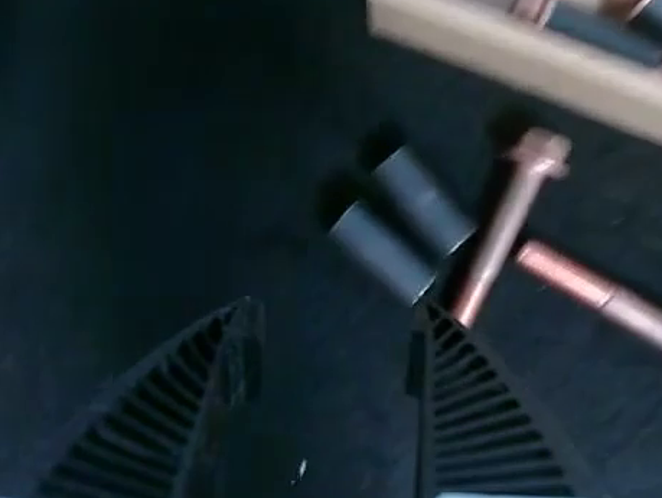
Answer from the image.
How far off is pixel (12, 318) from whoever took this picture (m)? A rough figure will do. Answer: 0.24 m
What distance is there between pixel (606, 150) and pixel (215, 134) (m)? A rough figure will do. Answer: 0.13 m
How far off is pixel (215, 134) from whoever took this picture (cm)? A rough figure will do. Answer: 23 cm
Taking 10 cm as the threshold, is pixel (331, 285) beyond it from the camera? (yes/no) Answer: yes
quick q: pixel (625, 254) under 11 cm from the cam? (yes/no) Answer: no
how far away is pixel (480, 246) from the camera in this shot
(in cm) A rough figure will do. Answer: 22 cm
